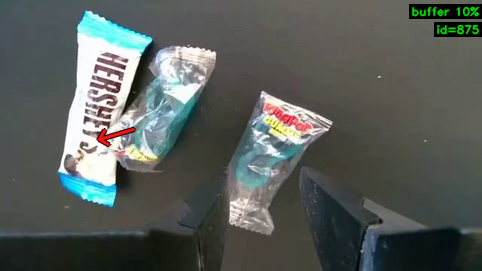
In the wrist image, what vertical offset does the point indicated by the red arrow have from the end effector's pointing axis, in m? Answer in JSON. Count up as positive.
{"up_m": 0.011}
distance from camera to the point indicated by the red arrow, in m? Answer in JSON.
{"estimate_m": 0.122}
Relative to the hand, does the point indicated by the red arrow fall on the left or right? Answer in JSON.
{"estimate": "left"}
